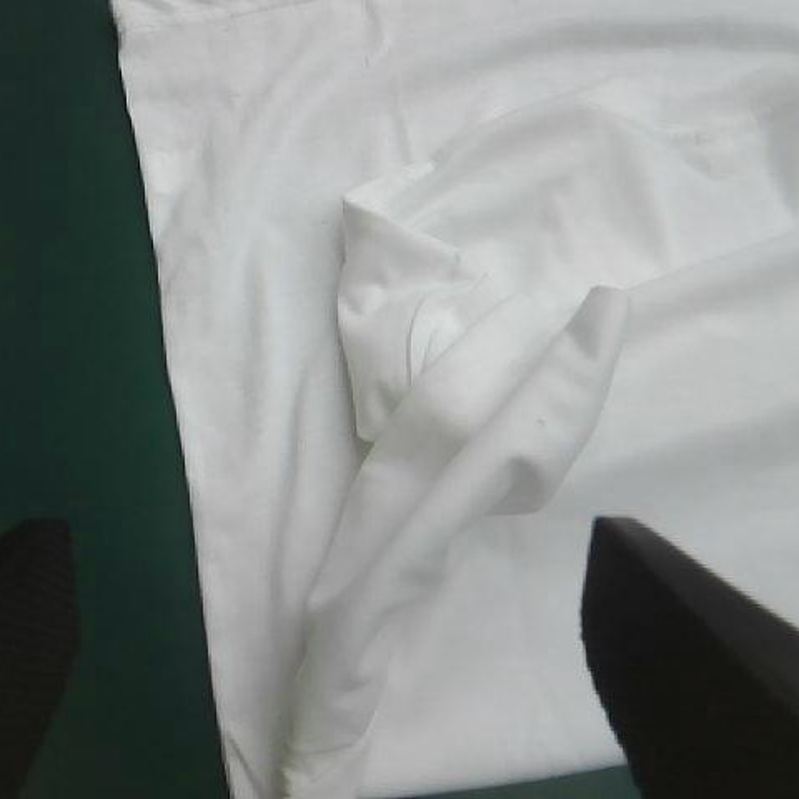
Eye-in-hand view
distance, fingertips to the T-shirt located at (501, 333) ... 0.214m
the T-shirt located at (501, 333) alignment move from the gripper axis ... right: 0.067m; down: 0.032m
